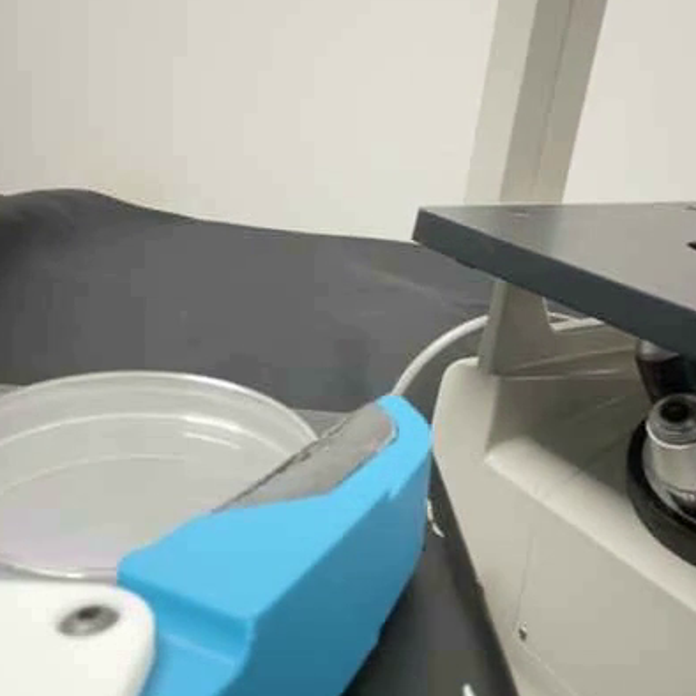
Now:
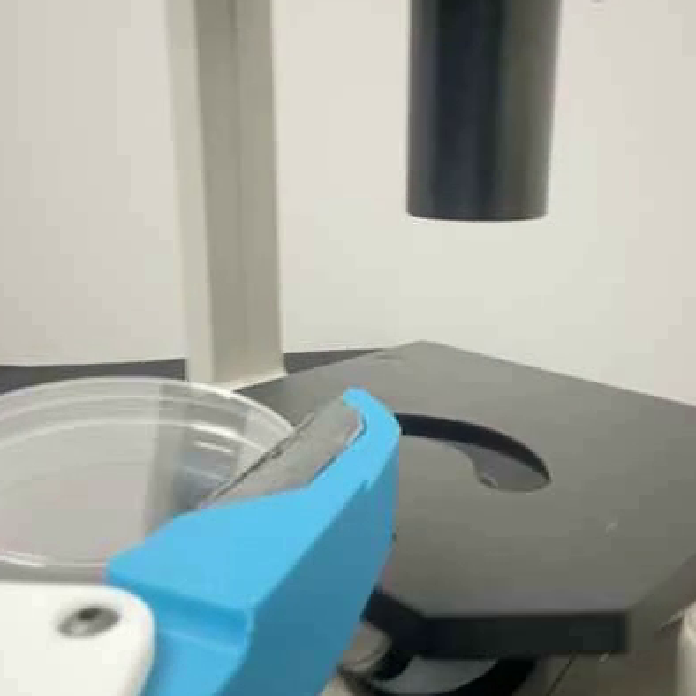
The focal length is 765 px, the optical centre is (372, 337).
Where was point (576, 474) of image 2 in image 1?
out of view
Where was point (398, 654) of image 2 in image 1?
out of view
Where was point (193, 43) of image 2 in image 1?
out of view
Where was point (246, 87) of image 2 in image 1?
out of view
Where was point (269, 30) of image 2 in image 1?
out of view
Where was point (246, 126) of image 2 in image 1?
out of view
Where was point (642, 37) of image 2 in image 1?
out of view
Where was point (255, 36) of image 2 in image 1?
out of view
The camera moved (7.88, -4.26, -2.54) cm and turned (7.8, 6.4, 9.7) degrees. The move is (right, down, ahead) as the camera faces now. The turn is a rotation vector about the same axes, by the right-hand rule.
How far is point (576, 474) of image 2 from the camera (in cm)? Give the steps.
Match in image 1: out of view, so can't triangulate
Estimated depth ≈ 24.0 cm
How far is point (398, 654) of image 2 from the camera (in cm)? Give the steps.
Match in image 1: out of view, so can't triangulate
Estimated depth ≈ 24.7 cm
